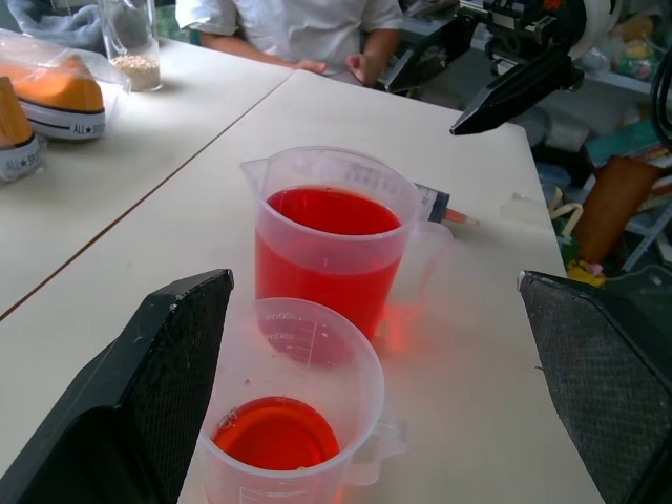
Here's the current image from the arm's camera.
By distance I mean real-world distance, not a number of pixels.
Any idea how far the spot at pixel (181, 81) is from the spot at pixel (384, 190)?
0.444 m
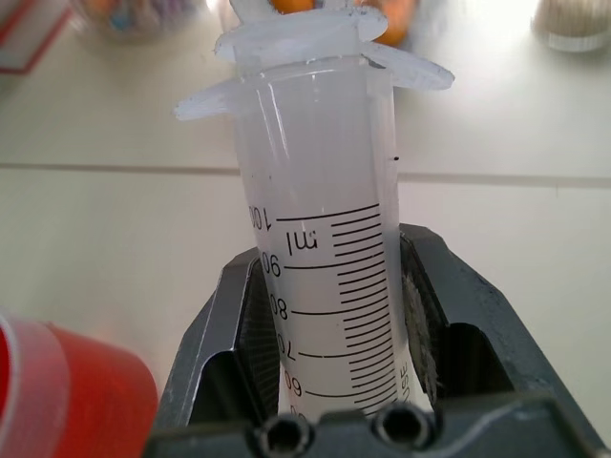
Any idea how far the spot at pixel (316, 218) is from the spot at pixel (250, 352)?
0.028 m
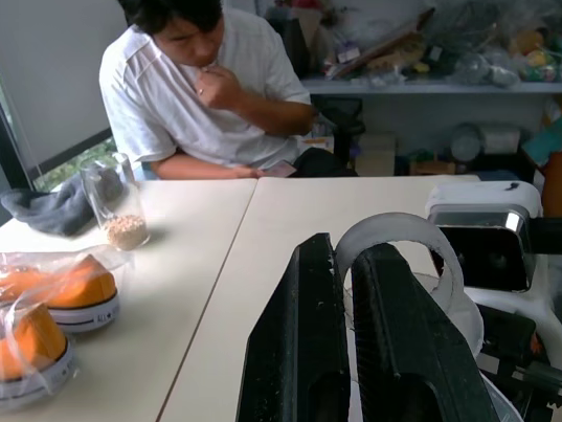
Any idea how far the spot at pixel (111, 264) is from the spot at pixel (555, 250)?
0.391 m
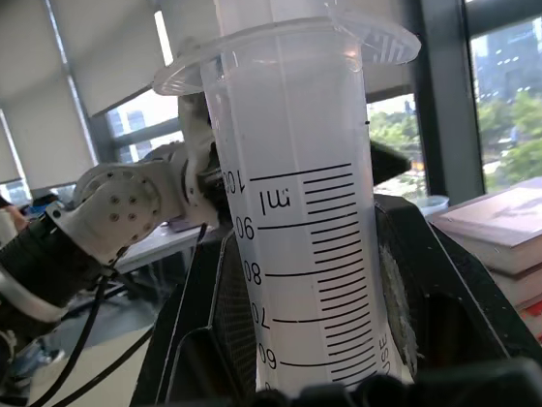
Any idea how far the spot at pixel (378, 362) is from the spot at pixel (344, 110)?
0.058 m
